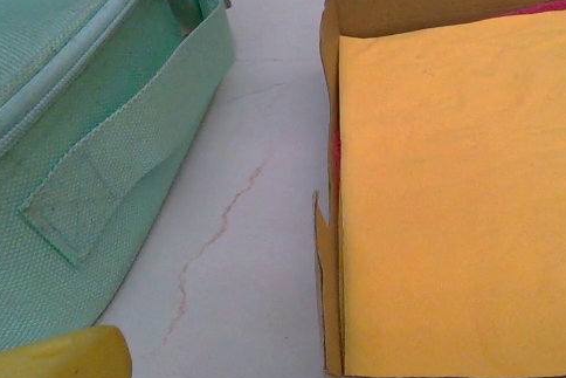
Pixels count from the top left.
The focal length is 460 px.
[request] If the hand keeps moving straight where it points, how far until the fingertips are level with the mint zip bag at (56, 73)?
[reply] 0.084 metres.
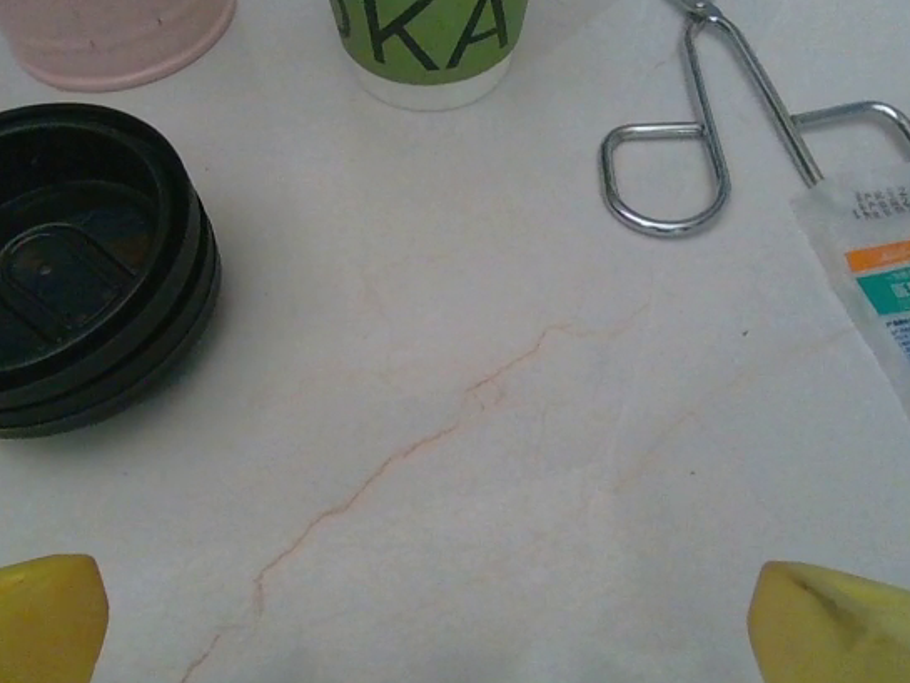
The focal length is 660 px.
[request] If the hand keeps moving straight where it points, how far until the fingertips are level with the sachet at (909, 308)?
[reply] 0.105 metres.
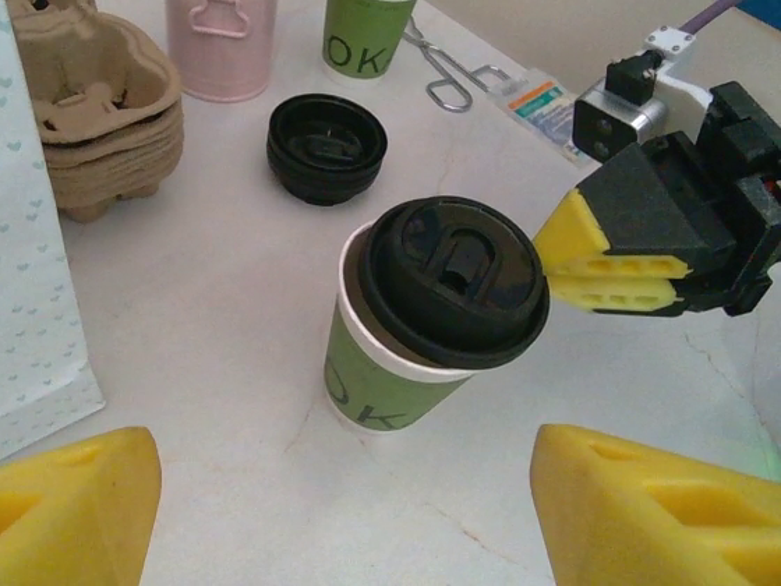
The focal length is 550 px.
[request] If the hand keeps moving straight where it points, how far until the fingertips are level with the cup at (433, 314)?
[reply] 0.115 metres.
